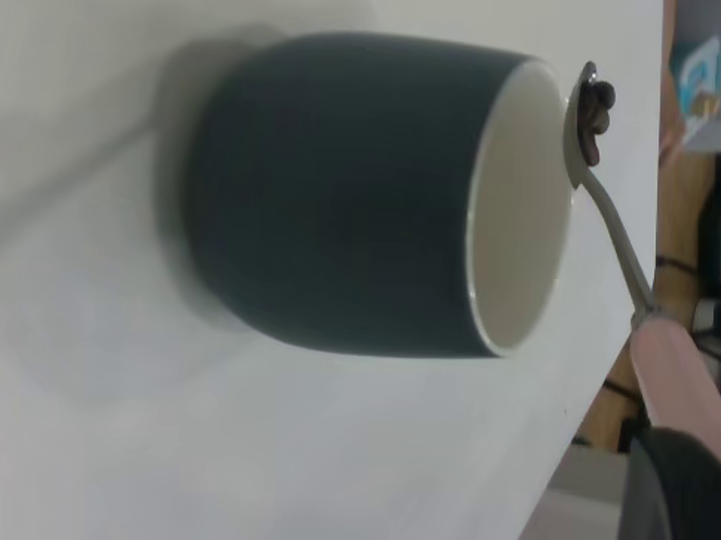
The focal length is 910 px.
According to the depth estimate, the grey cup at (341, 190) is 22.7 cm from the camera.
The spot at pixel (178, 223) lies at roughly 26.3 cm from the camera.
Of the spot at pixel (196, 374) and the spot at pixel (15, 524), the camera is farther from the spot at pixel (196, 374).
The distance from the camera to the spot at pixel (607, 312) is 70.5 cm.
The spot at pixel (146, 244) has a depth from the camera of 25.4 cm.
